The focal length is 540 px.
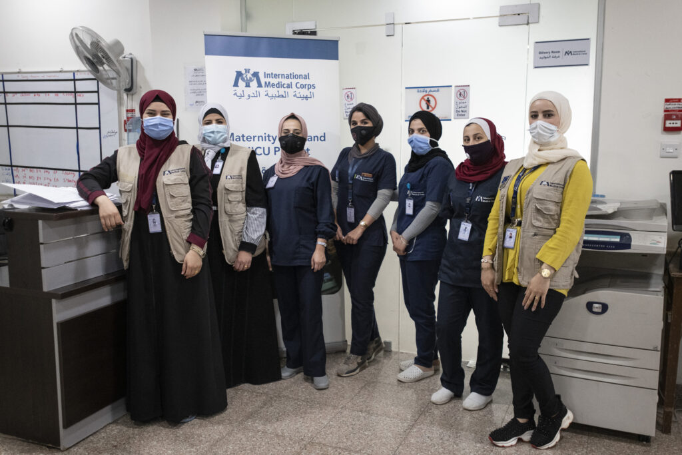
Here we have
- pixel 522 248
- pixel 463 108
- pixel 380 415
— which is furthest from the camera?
pixel 463 108

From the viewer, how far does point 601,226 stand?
7.98ft

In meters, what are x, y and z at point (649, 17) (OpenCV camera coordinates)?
(1.60, -1.09, 2.82)

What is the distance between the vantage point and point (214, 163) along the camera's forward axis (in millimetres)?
2797

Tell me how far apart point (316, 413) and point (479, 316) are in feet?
3.10

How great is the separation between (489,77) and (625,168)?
935 millimetres

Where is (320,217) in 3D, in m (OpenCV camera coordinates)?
(-0.11, -0.05, 2.90)

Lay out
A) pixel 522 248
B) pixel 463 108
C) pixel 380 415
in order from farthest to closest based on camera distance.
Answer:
pixel 463 108 > pixel 380 415 > pixel 522 248

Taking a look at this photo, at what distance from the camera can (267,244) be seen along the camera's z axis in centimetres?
296

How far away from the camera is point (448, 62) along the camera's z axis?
3.38 meters

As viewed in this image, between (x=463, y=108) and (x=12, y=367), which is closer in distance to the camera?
(x=12, y=367)

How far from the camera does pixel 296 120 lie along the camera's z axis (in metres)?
2.94

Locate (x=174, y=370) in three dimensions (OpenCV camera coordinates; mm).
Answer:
(-780, 670, 2545)

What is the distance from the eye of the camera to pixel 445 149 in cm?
347

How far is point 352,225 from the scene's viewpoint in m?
3.07

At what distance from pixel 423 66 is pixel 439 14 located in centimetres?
32

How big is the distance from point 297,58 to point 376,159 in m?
0.88

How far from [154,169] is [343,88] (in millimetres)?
1662

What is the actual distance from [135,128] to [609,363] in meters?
3.21

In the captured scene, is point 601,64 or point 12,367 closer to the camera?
point 12,367

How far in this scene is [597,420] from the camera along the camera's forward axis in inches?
96.7

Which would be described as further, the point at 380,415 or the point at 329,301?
the point at 329,301

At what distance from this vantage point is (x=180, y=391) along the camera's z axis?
2.56 meters
